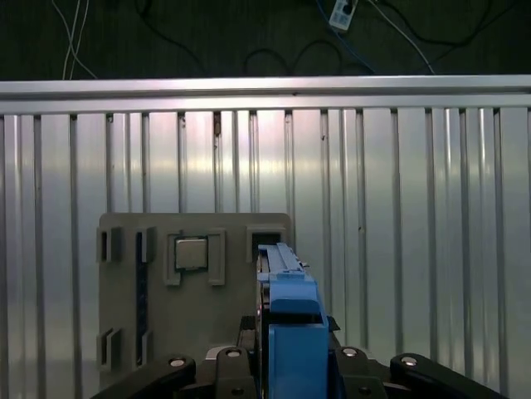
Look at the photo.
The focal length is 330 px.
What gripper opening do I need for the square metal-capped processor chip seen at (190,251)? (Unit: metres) It measures about 0.033 metres.
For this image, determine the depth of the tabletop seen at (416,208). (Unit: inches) 14.6 inches or so.
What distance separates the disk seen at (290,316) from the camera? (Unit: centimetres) Depth: 11.7 centimetres.
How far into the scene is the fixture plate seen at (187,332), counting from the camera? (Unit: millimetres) About 356 millimetres from the camera.
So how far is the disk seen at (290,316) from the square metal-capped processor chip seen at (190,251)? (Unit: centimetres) My estimate is 24.6 centimetres.
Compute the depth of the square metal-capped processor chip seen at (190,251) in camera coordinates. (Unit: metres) 0.348 metres from the camera.
